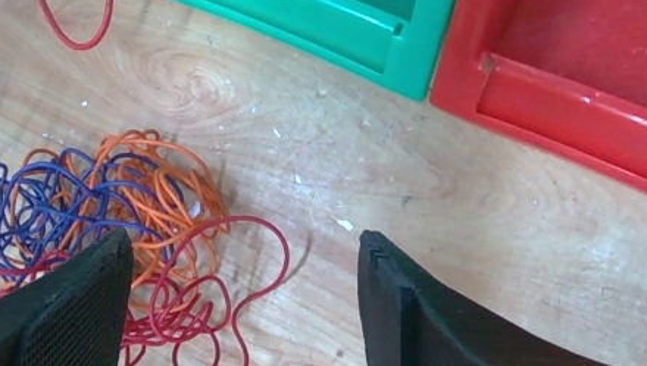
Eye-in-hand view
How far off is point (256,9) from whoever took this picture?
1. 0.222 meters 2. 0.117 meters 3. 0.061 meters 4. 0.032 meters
1
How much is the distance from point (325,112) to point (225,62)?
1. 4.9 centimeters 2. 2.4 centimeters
1
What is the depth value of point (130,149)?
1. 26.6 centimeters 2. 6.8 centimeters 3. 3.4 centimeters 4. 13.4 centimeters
1
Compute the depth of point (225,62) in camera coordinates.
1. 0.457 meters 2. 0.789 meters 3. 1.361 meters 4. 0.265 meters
4
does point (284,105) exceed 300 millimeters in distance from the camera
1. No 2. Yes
1
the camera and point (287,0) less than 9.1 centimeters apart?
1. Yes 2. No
2
